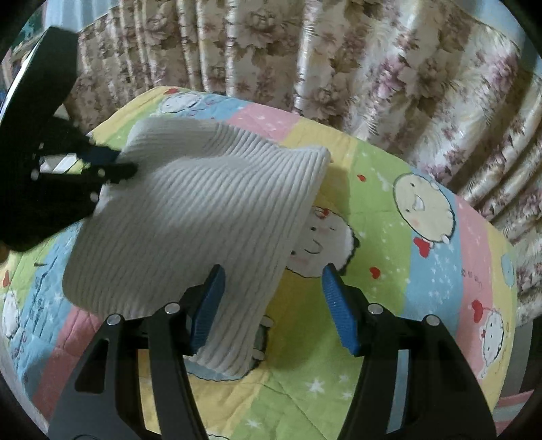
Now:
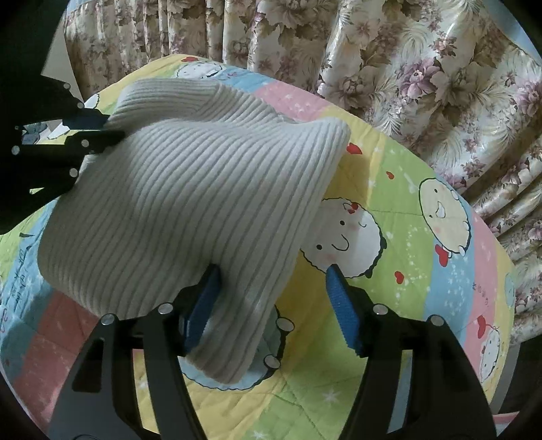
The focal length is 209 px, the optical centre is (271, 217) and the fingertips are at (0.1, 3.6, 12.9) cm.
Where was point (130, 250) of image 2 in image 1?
[144, 267]
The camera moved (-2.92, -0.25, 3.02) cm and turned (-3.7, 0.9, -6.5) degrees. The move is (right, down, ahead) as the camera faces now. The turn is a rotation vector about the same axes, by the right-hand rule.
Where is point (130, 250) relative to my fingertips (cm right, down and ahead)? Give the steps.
Match in image 1: (144, 267)
Lens distortion: too large to triangulate
Depth by eye: about 11.1 cm
Right of the camera: about -9.0 cm
Down from the camera: about 2.2 cm
Offset = (right, down, depth) - fingertips = (-9.0, 2.2, 11.1) - (0.1, 3.6, 12.9) = (-9.1, -1.4, -1.8) cm
Between the fingers? no
